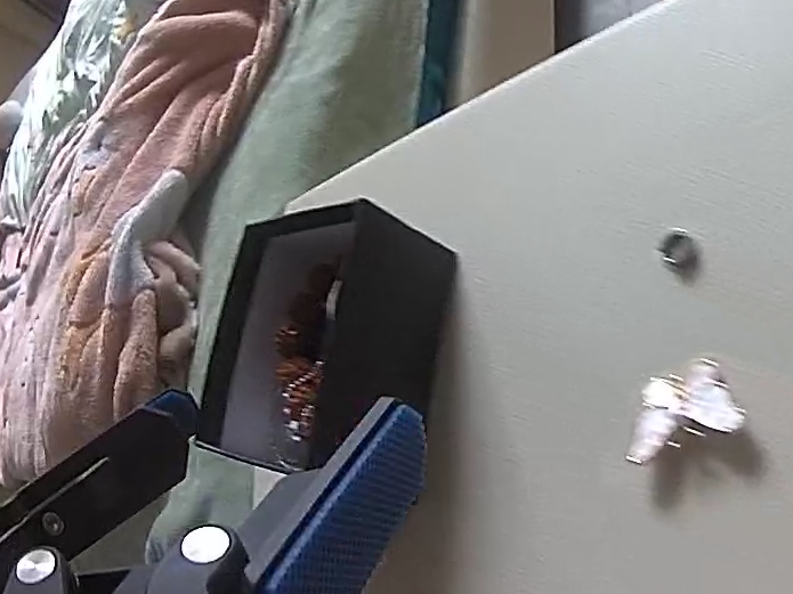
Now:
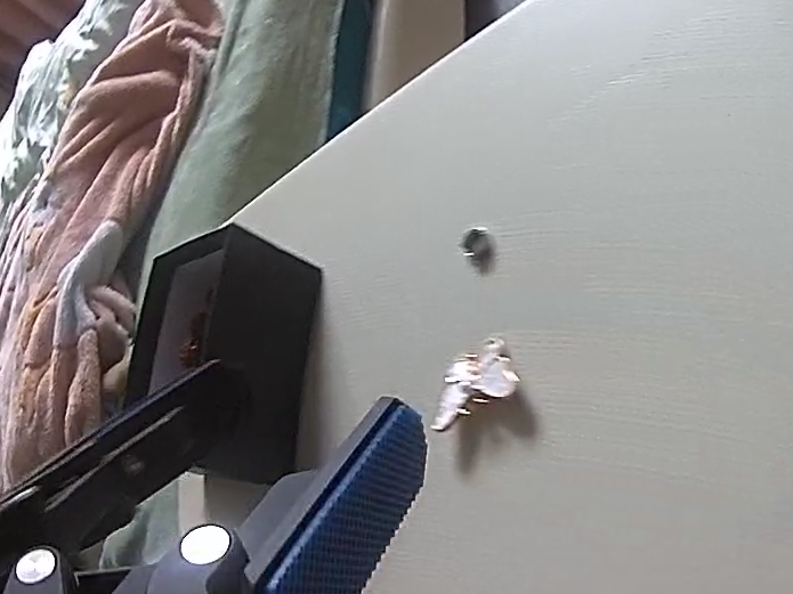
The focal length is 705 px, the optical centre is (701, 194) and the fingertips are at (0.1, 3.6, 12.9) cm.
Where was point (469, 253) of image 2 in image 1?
[669, 258]
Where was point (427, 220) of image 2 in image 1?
[605, 213]
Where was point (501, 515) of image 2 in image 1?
[709, 559]
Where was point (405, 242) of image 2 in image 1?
[575, 234]
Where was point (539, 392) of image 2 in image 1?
[765, 427]
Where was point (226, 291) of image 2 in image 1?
[356, 270]
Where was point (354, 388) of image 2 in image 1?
[501, 388]
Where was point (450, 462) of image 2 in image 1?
[644, 495]
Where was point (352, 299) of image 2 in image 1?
[498, 290]
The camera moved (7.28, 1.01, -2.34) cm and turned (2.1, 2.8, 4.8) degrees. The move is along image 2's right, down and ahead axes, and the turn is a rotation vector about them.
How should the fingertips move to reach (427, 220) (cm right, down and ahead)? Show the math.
In image 1: (605, 213)
Lens distortion: too large to triangulate
Depth by eye ≈ 30.1 cm
Right of the camera ≈ -12.4 cm
Down from the camera ≈ 1.2 cm
From the fingertips = (right, down, depth) - fingertips = (-12.4, 1.2, 30.1) - (0.1, 3.6, 12.9) = (-12.5, -2.4, 17.2) cm
Between the fingers? no
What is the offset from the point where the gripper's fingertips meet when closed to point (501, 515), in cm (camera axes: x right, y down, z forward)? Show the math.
In image 1: (709, 559)
Lens distortion: too large to triangulate
Depth by eye ≈ 21.9 cm
Right of the camera ≈ -7.0 cm
Down from the camera ≈ 11.2 cm
From the fingertips = (right, down, depth) - fingertips = (-7.0, 11.2, 21.9) - (0.1, 3.6, 12.9) = (-7.1, 7.6, 9.0) cm
Between the fingers? no
